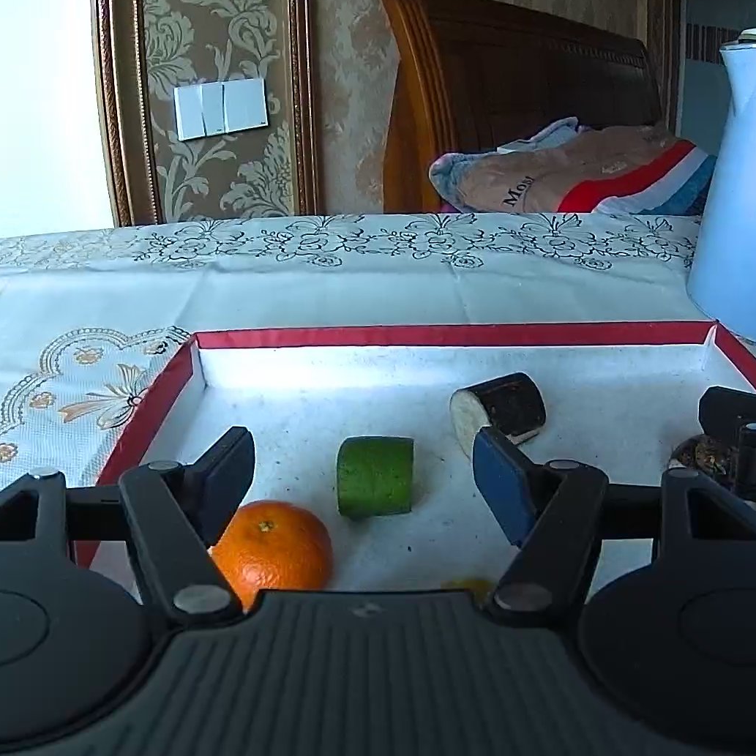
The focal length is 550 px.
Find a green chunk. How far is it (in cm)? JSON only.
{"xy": [376, 481], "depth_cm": 20.4}
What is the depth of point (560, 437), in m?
0.259
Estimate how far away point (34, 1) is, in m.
0.619
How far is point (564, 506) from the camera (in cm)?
8.2
